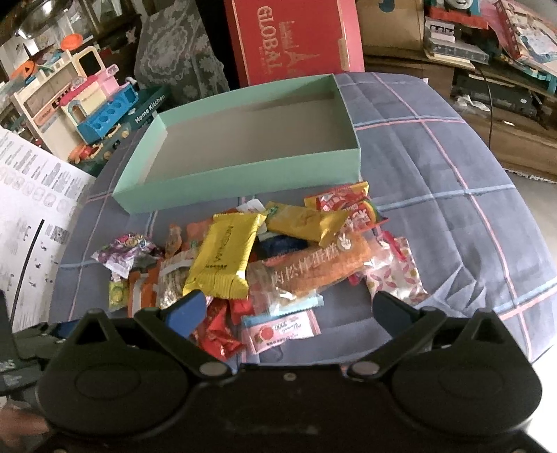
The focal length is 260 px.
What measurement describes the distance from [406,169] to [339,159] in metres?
0.108

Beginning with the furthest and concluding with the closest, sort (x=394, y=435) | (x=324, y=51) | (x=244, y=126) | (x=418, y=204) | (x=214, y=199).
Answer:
(x=324, y=51) → (x=244, y=126) → (x=214, y=199) → (x=418, y=204) → (x=394, y=435)

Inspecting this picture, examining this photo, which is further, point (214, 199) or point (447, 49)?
point (447, 49)

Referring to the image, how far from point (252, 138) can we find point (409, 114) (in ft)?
0.955

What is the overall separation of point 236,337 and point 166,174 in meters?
0.327

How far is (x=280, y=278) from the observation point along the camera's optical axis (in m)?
0.226

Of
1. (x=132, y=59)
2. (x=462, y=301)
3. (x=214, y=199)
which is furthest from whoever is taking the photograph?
(x=132, y=59)

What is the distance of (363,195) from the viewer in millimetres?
289

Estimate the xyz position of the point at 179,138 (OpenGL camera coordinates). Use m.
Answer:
(-0.230, 0.192, -0.489)

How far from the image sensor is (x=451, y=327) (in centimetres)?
6.9

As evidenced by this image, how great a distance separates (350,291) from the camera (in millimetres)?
261

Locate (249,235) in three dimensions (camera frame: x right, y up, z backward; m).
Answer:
(-0.040, -0.006, -0.261)

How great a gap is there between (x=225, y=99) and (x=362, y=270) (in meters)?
0.424

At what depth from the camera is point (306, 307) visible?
25.2cm

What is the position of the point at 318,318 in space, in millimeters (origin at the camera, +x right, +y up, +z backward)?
(30, -90, -251)

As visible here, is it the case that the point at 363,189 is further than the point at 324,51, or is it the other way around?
the point at 324,51

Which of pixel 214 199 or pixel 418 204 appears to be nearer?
pixel 418 204

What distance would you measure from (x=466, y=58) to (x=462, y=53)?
19 mm

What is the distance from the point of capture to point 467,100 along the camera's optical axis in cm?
65.4

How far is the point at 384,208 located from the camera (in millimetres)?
307

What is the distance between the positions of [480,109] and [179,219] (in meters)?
0.958

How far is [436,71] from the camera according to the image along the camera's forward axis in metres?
0.561

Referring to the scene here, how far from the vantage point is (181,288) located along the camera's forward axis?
0.254 metres
